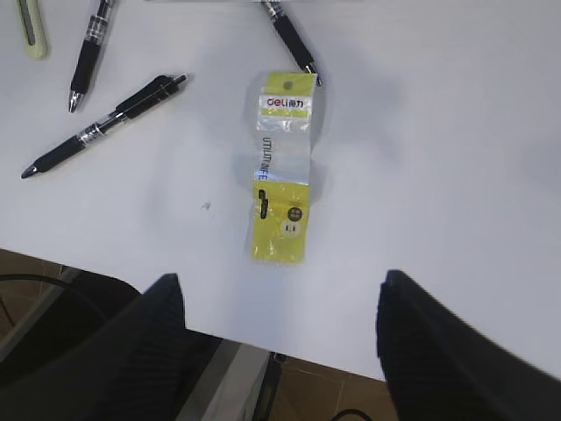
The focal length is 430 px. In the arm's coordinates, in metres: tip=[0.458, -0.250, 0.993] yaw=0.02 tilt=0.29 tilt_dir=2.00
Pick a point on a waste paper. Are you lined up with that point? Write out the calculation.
Waste paper: at (282, 180)
Where the gripper would land: (303, 188)
Error right in the picture ≈ -0.014 m
Error up in the picture ≈ 0.005 m
Picture right, in the arm's axes = (cos(yaw), sin(yaw)) = (cos(0.02), sin(0.02)) = (1.000, 0.020)
Picture up, in the arm's axes = (-sin(yaw), cos(yaw)) = (-0.020, 1.000)
Move = error right · picture right + error up · picture up = -0.014 · (1.000, 0.020) + 0.005 · (-0.020, 1.000) = (-0.014, 0.005) m
Target = tip + move = (0.458, -0.250) + (-0.014, 0.005) = (0.444, -0.245) m
Distance to move = √((-0.014)² + 0.005²) = 0.015 m
Lined up (within 0.02 m)? 0.015 < 0.02, so yes
